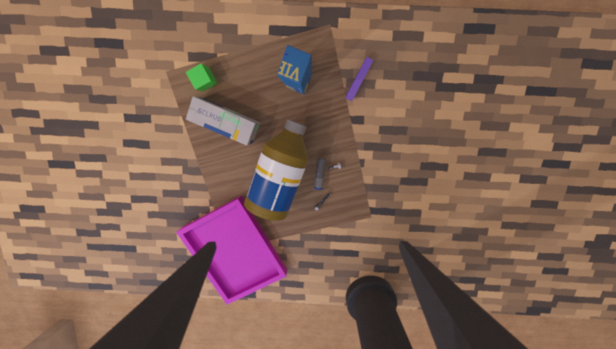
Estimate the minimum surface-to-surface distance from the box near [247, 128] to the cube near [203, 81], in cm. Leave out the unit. 1
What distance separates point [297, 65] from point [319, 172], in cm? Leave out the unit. 18
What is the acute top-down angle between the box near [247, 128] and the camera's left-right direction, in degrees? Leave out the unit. 23
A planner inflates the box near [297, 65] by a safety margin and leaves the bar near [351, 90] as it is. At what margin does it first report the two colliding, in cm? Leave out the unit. 6
